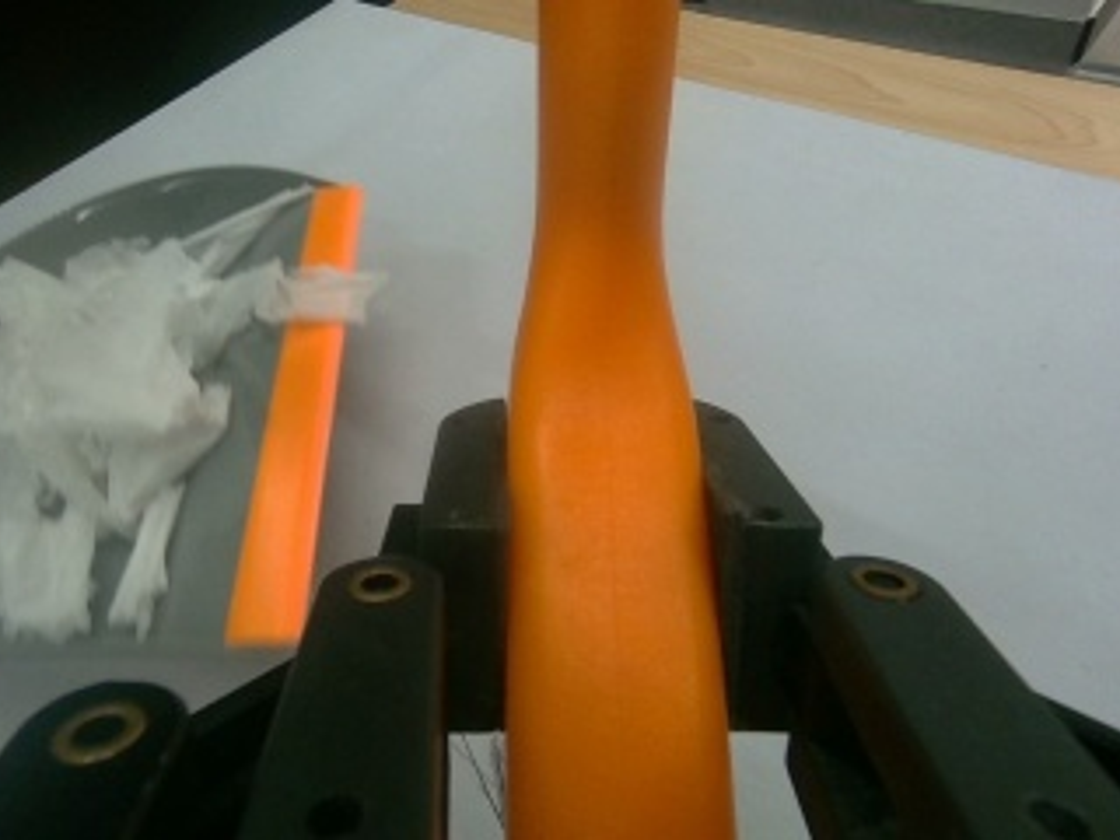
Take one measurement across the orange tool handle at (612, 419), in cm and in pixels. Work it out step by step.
Physical size ≈ 2.1 cm
Opposite edges: (512, 419), (694, 419)
Size in the image = 694 − 512 = 182 px
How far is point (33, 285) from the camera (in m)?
0.25
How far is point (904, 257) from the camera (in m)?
0.28
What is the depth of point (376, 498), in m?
0.25
